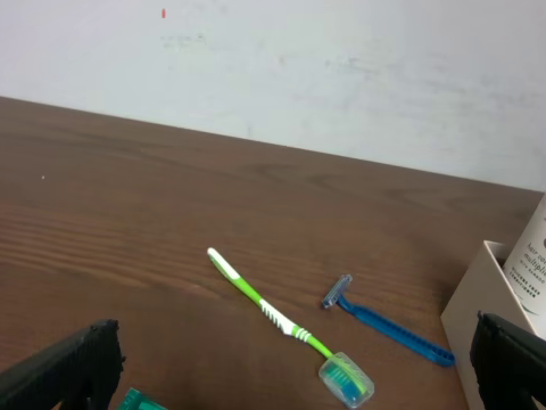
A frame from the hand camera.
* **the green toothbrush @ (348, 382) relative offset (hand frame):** Right: 0.042 m, down: 0.153 m and forward: 0.107 m.
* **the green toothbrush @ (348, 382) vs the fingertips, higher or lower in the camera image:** Lower.
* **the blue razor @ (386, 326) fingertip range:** 0.250 m.
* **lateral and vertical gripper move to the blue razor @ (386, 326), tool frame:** Right: 0.084 m and down: 0.163 m.
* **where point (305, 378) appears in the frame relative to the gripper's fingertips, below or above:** Below.
